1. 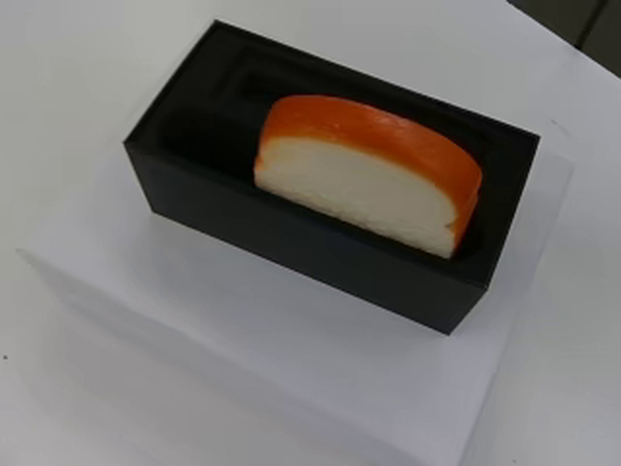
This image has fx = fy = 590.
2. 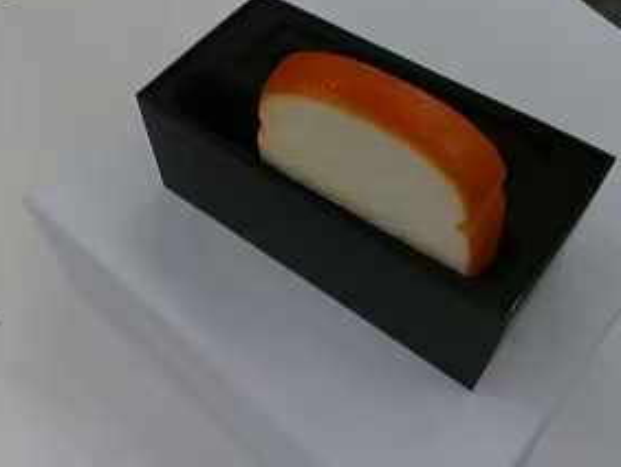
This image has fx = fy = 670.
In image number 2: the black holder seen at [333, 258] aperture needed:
11.6cm.
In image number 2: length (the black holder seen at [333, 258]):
19.1cm.
